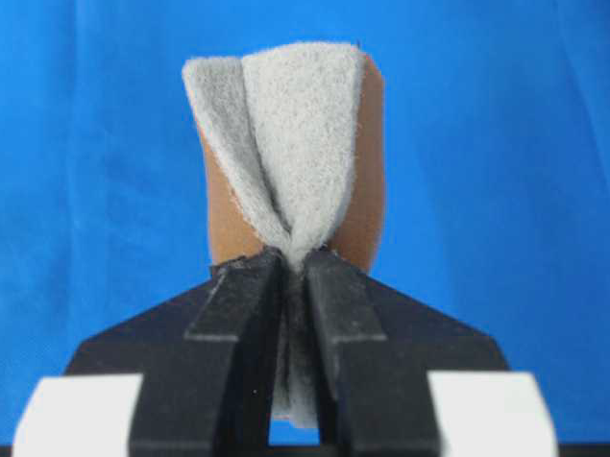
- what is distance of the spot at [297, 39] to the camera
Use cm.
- 38.1 centimeters.
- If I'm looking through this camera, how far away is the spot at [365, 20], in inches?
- 15.3 inches.
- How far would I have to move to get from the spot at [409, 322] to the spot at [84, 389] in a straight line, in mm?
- 45 millimeters.
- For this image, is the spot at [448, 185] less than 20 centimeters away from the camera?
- No.
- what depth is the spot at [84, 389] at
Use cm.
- 7.1 centimeters.
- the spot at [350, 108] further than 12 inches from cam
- No.
